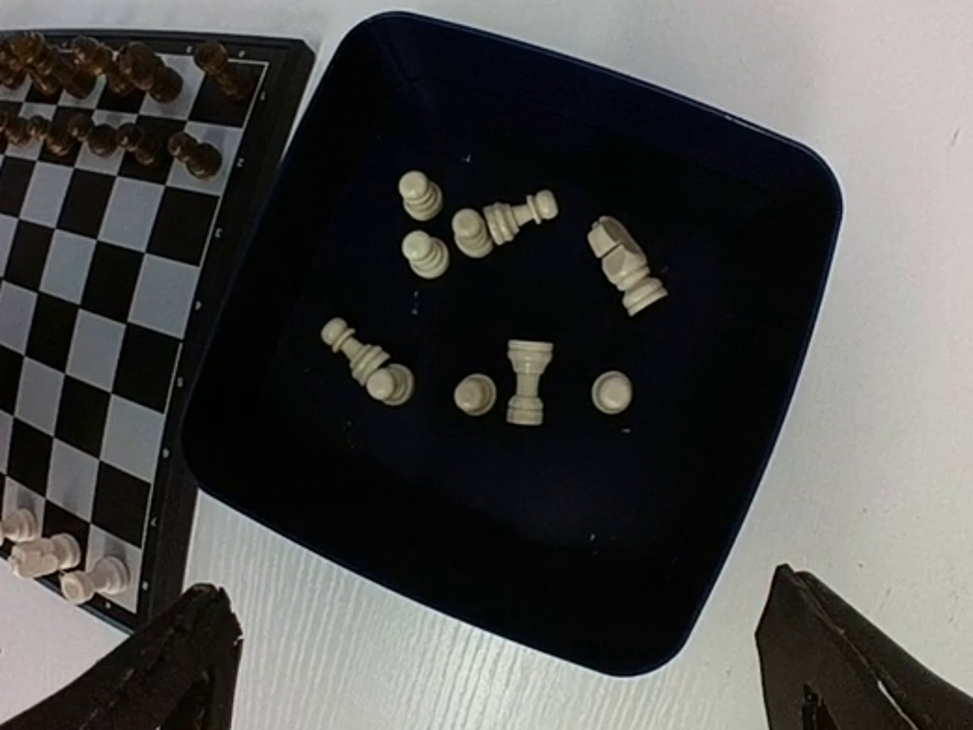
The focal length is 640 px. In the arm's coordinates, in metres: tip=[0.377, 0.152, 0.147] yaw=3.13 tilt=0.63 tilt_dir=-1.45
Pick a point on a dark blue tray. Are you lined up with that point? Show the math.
Dark blue tray: at (576, 536)
Where the gripper would land if lowered vertically: (537, 496)
Offset right in the picture ≈ 0.014 m
Offset up in the picture ≈ -0.016 m
Picture right, in the arm's axes = (cos(yaw), sin(yaw)) = (cos(3.13), sin(3.13)) = (-1.000, 0.012)
Picture up, in the arm's axes = (-sin(yaw), cos(yaw)) = (-0.012, -1.000)
Move = offset right · picture right + offset up · picture up = 0.014 · (-1.000, 0.012) + (-0.016) · (-0.012, -1.000) = (-0.014, 0.016) m
Goal = tip + move = (0.377, 0.152) + (-0.014, 0.016) = (0.363, 0.168) m
Distance to move = √((-0.014)² + 0.016²) = 0.021 m
Lined up (within 0.02 m)? 0.021 ≥ 0.02, so no
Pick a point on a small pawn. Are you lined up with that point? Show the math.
Small pawn: at (426, 252)
Where the gripper would land if lowered vertically: (537, 496)
Offset right in the picture ≈ -0.037 m
Offset up in the picture ≈ 0.092 m
Picture right, in the arm's axes = (cos(yaw), sin(yaw)) = (cos(3.13), sin(3.13)) = (-1.000, 0.012)
Picture up, in the arm's axes = (-sin(yaw), cos(yaw)) = (-0.012, -1.000)
Move = offset right · picture right + offset up · picture up = -0.037 · (-1.000, 0.012) + 0.092 · (-0.012, -1.000) = (0.036, -0.092) m
Goal = tip + move = (0.377, 0.152) + (0.036, -0.092) = (0.413, 0.060) m
Distance to move = √(0.036² + (-0.092)²) = 0.099 m
Lined up (within 0.02 m)? 0.099 ≥ 0.02, so no
